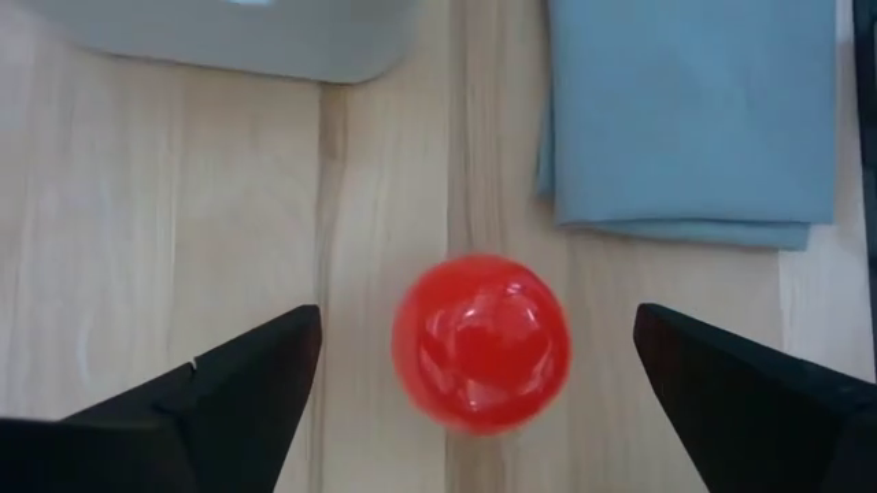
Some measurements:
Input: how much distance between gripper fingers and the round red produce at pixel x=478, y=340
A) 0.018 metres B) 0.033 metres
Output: A
